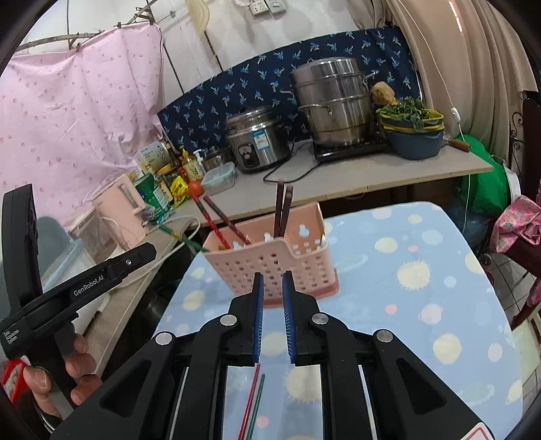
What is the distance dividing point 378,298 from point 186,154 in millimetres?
1042

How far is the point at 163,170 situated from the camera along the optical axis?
100.1 centimetres

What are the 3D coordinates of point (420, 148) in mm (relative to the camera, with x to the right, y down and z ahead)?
(463, -247, 497)

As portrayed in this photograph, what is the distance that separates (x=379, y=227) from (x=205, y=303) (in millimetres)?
412

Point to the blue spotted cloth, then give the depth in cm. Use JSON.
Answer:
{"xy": [422, 278], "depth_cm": 27.4}

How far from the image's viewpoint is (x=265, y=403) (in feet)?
0.70

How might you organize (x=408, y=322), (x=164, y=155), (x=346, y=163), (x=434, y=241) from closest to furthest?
1. (x=408, y=322)
2. (x=434, y=241)
3. (x=346, y=163)
4. (x=164, y=155)

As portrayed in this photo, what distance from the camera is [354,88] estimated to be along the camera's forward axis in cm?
53.5

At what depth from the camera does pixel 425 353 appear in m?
0.18

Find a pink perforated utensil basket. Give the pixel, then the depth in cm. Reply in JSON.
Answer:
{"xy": [271, 261], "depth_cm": 29.0}

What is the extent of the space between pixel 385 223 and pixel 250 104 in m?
0.89

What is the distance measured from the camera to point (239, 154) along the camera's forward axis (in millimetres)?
827

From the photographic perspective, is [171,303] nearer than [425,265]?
No

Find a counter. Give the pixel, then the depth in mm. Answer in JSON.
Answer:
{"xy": [354, 173], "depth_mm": 588}

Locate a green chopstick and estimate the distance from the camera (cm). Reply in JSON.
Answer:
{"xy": [257, 402], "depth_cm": 21.7}

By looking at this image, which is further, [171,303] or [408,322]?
[171,303]

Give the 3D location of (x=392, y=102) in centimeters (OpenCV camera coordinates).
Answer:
(47.8, -49.6, 61.9)

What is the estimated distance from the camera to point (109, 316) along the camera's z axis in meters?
0.37

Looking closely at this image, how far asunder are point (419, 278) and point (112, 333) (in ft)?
2.05

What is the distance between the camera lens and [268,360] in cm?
27.1

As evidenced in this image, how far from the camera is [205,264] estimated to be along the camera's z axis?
21.30 inches
